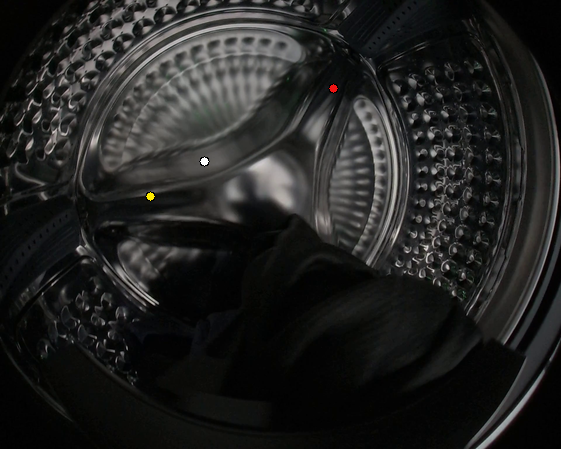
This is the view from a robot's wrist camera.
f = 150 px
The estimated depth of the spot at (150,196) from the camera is 4.7 inches.
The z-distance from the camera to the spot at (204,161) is 4.9 inches.
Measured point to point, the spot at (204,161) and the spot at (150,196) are 2.5 inches apart.
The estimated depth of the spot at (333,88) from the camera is 5.1 inches.
